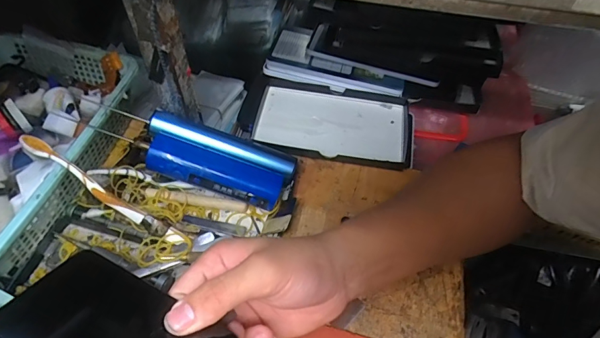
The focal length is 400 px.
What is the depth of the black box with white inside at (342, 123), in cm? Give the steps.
Edges: (256, 113), (412, 138)
True span across the line of sight ≈ 19.1 cm
Apparent span = sqrt((412 - 256)^2 + (138 - 113)^2) = 158 px
Depth = focal length * true span / apparent span = 400 * 19.1 / 158 = 48.4 cm
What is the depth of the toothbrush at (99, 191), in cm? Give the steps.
Edges: (19, 136), (179, 242)
True span across the line of sight ≈ 17.2 cm
Apparent span = sqrt((179 - 19)^2 + (242 - 136)^2) = 192 px
Depth = focal length * true span / apparent span = 400 * 17.2 / 192 = 35.8 cm
